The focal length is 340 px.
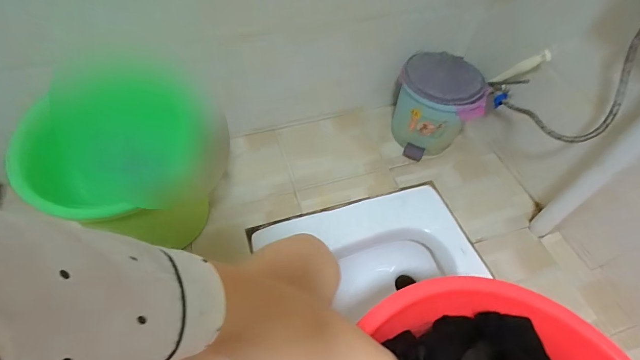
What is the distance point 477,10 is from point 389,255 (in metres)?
0.929

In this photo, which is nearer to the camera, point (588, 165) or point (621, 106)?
point (621, 106)

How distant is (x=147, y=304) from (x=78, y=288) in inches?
1.61

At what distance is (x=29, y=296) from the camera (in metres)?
0.175

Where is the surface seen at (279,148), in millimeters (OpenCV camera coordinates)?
(-127, -99, 1079)

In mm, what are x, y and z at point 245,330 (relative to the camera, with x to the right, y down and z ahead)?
(-61, 123, 282)

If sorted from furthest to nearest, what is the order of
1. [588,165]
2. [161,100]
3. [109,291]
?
[588,165] → [161,100] → [109,291]

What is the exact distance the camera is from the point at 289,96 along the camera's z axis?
4.430 feet

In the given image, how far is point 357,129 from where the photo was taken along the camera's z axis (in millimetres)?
1136

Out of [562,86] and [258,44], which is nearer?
[562,86]

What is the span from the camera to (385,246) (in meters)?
0.979

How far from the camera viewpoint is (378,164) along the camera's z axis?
3.503ft

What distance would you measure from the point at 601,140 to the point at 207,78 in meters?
1.145

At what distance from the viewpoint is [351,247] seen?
0.956 metres

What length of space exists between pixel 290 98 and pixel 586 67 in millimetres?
926

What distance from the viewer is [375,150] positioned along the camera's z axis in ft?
3.588

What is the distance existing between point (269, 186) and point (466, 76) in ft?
2.067

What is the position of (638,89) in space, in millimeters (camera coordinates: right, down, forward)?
(639, -183, 687)

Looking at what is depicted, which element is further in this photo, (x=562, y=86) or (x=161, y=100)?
(x=562, y=86)

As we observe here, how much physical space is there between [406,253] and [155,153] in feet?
2.267

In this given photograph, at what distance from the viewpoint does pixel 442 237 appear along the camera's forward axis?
945mm

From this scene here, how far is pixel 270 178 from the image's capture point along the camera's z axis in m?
1.010

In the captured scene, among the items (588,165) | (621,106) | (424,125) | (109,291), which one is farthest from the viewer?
(424,125)
